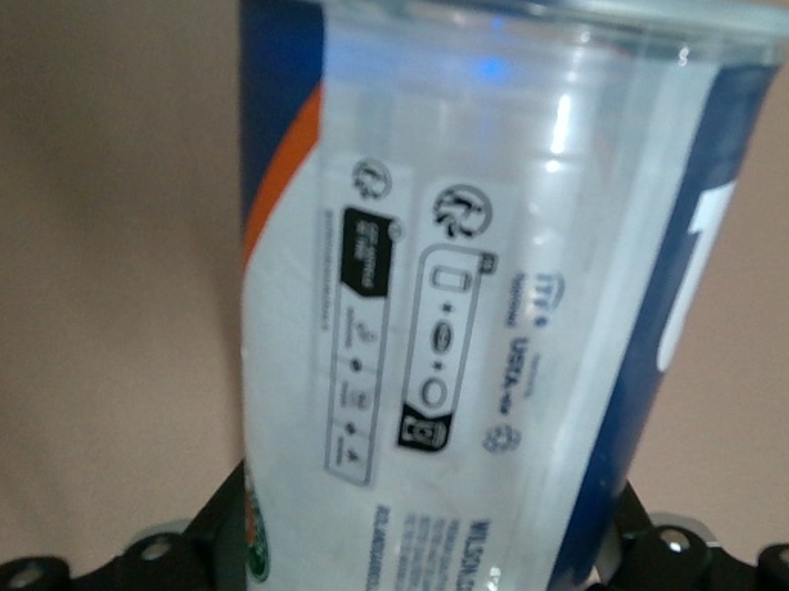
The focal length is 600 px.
Q1. Camera view: the can left or right of the gripper?
1) left 2) right
A1. 2

Q2. In the wrist camera's image, what's the vertical gap between the can and the gripper's pointing direction?
1) down: 0.06 metres 2) up: 0.06 metres
A2. 2

Q3. camera to the can distance pls
1) 0.15 metres 2) 0.09 metres
A3. 2

